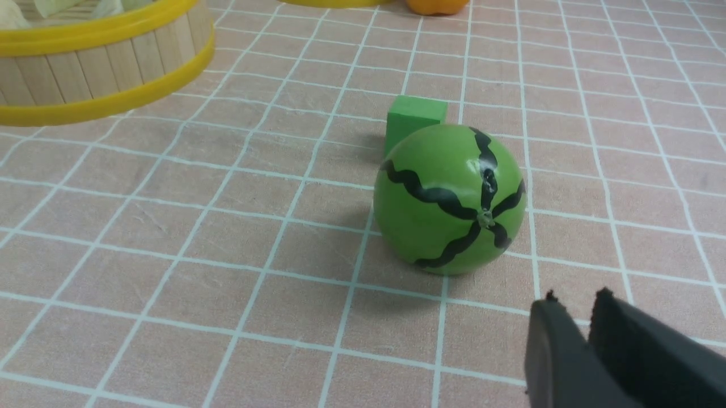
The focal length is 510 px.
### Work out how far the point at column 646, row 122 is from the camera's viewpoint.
409 millimetres

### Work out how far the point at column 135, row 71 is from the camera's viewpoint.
384 millimetres

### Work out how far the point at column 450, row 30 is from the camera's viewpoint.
522 millimetres

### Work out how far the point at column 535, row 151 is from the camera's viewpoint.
375 millimetres

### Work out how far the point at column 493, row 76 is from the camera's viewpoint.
455 millimetres

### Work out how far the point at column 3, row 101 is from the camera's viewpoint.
362 millimetres

